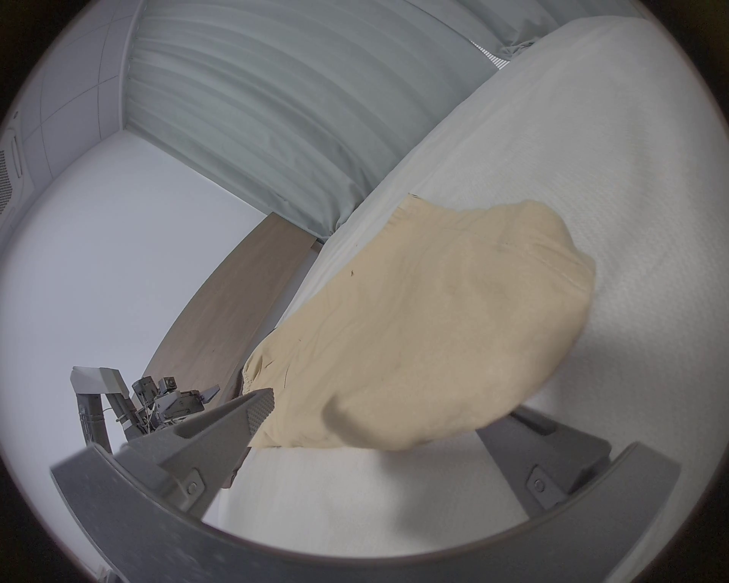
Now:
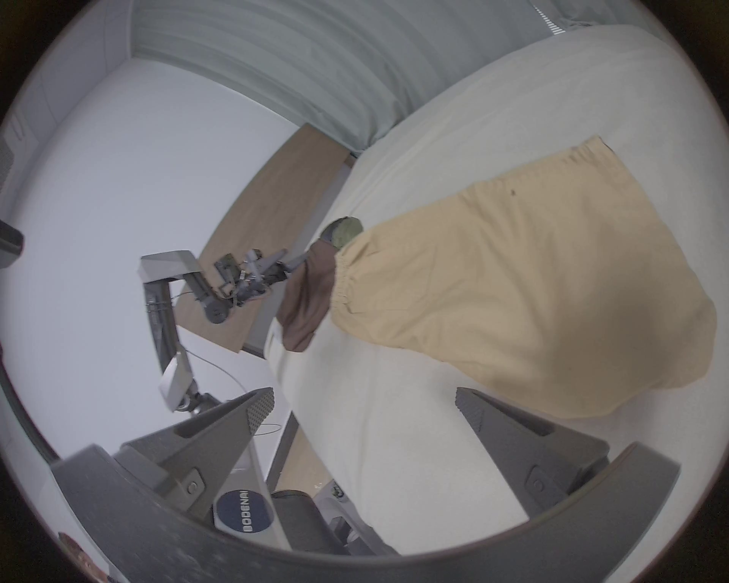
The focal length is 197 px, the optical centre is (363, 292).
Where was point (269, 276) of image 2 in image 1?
[176, 411]
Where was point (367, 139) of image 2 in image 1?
[331, 225]
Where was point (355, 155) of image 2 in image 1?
[322, 241]
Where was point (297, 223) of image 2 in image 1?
[257, 319]
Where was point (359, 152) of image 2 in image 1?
[325, 238]
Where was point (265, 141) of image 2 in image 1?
[231, 231]
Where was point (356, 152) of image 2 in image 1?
[322, 238]
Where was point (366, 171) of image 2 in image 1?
[321, 263]
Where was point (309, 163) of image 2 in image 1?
[273, 253]
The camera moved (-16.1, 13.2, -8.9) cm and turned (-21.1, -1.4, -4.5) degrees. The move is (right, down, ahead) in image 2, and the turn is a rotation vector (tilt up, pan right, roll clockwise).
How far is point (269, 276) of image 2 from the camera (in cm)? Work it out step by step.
In image 1: (176, 411)
Lens distortion: too large to triangulate
Depth ≈ 42.2 cm
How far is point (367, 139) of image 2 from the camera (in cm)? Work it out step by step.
In image 1: (331, 225)
Lens distortion: too large to triangulate
Depth ≈ 113.5 cm
